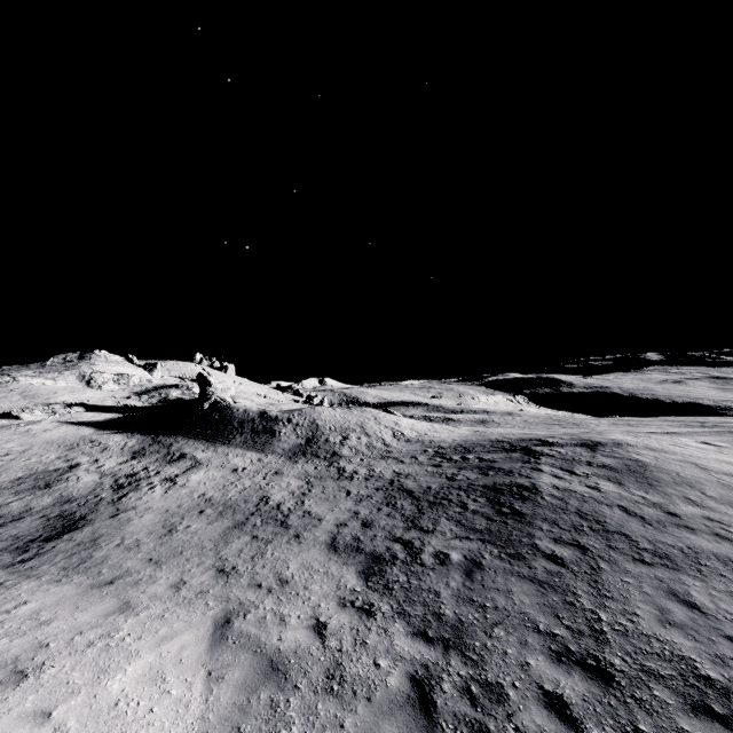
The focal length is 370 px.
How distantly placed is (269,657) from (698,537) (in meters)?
11.1

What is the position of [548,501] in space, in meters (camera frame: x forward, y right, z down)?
(12.34, 6.11, 4.53)

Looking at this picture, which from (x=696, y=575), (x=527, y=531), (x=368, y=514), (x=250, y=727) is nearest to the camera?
(x=250, y=727)

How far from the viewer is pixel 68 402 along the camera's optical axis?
37.2 m

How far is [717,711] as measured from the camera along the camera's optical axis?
16.6 feet

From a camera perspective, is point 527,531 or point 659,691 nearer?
point 659,691

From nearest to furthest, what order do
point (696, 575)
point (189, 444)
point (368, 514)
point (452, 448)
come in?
1. point (696, 575)
2. point (368, 514)
3. point (452, 448)
4. point (189, 444)

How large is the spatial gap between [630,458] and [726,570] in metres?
8.91

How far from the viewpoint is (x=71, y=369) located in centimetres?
4575

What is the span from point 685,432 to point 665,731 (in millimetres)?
38484

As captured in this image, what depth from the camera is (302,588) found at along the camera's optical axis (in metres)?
8.60

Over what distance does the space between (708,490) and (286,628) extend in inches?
580

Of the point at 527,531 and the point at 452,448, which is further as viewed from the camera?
the point at 452,448

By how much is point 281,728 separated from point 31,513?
54.7ft

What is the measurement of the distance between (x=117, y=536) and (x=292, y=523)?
5.88 m

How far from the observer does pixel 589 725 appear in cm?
500

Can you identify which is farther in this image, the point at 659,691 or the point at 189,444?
the point at 189,444

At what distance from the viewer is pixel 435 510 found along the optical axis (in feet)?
42.9

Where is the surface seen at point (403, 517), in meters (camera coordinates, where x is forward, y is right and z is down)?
(12.65, 1.28, 5.20)

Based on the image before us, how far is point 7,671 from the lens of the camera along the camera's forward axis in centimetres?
598

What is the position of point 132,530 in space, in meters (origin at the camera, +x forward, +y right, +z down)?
(12.94, -8.27, 5.80)

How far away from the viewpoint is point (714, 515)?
11016mm

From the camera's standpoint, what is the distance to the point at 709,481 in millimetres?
13625
